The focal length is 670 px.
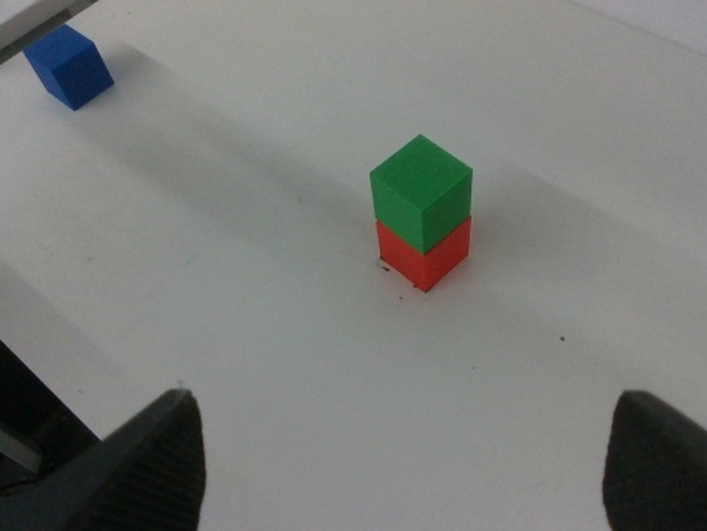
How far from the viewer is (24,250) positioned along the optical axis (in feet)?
1.871

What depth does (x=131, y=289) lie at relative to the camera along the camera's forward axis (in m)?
0.536

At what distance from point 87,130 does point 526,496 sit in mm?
502

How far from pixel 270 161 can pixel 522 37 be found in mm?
274

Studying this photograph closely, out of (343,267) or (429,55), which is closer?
(343,267)

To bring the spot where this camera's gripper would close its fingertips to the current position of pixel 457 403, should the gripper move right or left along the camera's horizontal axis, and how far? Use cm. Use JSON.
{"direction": "right", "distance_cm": 6.2}

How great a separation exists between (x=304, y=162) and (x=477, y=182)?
0.152m

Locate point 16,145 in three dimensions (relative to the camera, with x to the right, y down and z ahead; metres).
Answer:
(-0.317, -0.113, 0.638)

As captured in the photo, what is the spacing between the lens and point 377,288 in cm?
51.1

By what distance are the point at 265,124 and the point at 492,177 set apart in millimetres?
214

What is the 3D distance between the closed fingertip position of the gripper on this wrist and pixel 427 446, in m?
0.339

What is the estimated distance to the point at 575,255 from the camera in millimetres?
508

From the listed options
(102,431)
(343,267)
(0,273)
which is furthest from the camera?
(0,273)

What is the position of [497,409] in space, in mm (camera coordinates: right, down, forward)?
(97, 97, 451)

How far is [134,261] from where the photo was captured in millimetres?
551

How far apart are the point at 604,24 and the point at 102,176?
0.493 meters

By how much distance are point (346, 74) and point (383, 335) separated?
280 millimetres

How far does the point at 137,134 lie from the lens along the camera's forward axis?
24.73 inches

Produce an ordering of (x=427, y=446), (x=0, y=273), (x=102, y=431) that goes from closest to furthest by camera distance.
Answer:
(x=427, y=446) < (x=102, y=431) < (x=0, y=273)

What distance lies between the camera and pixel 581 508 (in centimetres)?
41.2

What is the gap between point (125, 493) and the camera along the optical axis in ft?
0.283

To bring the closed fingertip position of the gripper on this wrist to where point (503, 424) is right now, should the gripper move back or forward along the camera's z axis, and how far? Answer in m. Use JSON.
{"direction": "forward", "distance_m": 0.327}

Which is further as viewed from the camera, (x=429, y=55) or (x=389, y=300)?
(x=429, y=55)

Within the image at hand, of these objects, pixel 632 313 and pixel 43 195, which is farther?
pixel 43 195

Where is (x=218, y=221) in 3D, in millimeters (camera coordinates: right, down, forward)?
(-113, -37, 564)

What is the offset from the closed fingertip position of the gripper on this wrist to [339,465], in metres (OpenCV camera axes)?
(-0.018, 0.101, 0.325)

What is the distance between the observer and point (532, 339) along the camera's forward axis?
47.5 centimetres
